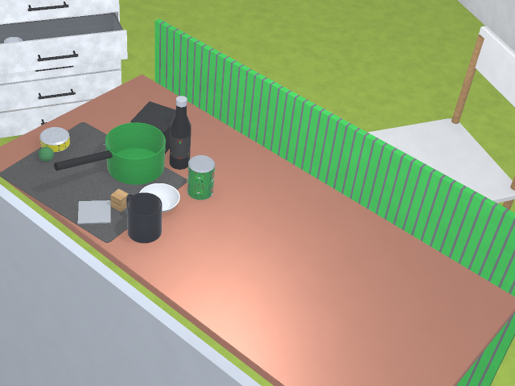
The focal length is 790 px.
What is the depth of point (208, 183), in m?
2.185
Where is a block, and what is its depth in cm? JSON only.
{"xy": [119, 200], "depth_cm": 213.0}
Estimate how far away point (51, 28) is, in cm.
311.3
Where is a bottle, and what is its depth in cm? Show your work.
Pixel: (180, 136)
Edges: (170, 132), (190, 132)
Span in the image = 190 - 170 = 20 px
Actual span: about 5.7 cm
Distance = focal length * actual span / span in the image = 790 * 5.7 / 20 = 225.2 cm
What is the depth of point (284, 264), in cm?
206.6
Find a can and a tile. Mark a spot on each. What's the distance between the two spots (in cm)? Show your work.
Can: at (200, 177), depth: about 216.0 cm
Tile: at (94, 212), depth: about 213.9 cm
Offset in the image plane: about 30.2 cm
Depth offset = 216.0 - 213.9 = 2.1 cm
Straight-line distance = sqrt(offset in the image plane^2 + depth offset^2) = sqrt(30.2^2 + 2.1^2) = 30.3 cm
